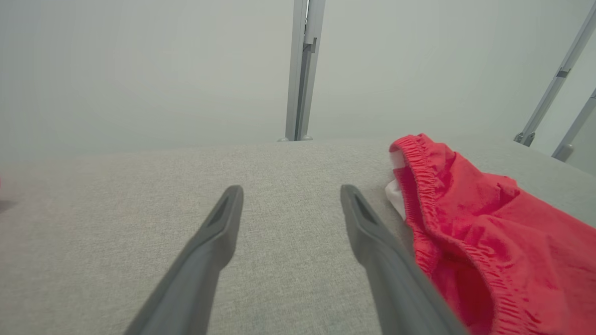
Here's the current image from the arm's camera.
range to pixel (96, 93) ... 0.513 metres
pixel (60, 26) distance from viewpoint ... 0.428 metres
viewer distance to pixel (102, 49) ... 0.472 metres
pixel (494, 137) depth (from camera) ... 0.534 metres
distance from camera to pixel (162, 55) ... 0.512 metres
